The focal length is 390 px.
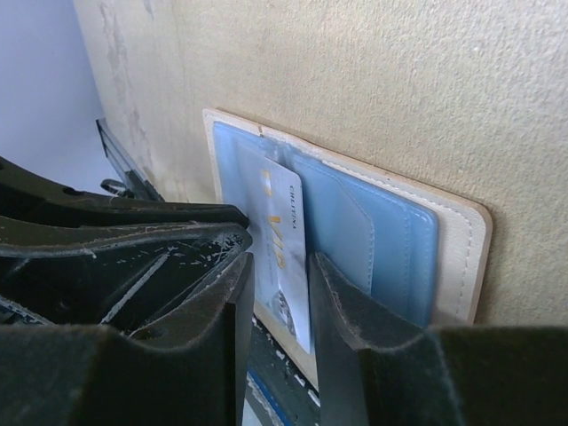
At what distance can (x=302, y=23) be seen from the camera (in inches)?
4.83

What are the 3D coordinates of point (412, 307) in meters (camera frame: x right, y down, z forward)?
(0.038, 0.028, 0.113)

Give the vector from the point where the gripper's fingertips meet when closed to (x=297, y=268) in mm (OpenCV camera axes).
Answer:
(7, 6, 15)

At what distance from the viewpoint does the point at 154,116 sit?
0.319 meters

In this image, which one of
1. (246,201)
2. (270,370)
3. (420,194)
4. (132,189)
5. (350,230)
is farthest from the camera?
(132,189)

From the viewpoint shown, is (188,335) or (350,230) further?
(350,230)

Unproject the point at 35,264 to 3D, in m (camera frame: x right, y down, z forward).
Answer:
(-0.096, 0.020, 0.148)

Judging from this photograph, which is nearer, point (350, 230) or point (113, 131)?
point (350, 230)

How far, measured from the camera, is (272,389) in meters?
0.263

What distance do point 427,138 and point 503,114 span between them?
0.065ft

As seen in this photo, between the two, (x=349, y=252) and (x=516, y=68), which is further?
(x=349, y=252)

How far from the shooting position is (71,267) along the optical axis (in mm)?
153

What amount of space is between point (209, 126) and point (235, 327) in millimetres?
142

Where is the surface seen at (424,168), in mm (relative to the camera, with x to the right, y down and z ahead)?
(36, -11, 98)

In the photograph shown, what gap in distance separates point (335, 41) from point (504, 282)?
79mm

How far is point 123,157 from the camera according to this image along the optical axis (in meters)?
0.518

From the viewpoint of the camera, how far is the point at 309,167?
137 millimetres

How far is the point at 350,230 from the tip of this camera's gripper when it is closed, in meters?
0.033

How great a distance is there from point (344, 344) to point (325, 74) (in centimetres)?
8.6

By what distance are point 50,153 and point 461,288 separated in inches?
25.36

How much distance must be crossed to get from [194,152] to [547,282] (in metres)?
0.216

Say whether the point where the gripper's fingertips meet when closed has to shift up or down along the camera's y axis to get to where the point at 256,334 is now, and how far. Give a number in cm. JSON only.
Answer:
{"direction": "down", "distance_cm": 6.4}

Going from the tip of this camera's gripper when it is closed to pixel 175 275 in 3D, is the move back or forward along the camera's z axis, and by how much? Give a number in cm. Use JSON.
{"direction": "forward", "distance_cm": 2.0}

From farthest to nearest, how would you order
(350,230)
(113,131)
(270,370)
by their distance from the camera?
(113,131) → (270,370) → (350,230)

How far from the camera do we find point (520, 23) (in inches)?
2.75

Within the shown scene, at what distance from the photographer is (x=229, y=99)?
185 millimetres

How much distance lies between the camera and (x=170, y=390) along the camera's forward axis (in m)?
0.051
